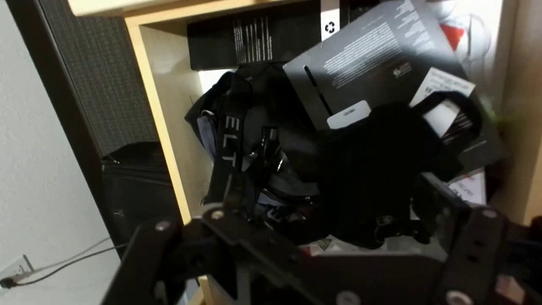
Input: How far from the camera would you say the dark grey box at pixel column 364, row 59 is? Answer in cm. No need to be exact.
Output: 26
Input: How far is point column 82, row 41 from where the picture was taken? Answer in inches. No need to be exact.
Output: 42
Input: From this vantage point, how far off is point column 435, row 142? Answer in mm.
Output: 243
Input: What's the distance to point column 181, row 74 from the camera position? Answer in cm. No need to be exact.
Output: 33
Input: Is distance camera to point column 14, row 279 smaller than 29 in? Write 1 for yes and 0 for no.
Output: 0
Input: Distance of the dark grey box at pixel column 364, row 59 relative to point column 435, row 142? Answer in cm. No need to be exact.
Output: 9
